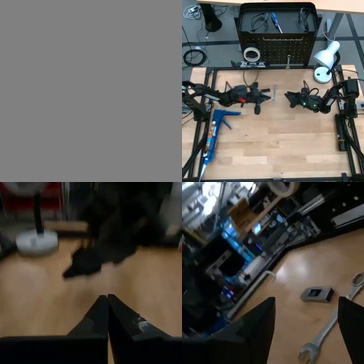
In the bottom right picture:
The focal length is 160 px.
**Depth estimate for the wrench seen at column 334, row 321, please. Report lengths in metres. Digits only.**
0.21

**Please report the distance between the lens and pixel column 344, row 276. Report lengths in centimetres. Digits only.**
26

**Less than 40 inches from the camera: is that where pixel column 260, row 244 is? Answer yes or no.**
no

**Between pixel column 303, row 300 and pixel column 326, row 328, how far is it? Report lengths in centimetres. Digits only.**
9

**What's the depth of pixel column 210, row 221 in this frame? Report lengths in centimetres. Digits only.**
473

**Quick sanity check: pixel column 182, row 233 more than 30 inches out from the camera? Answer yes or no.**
yes

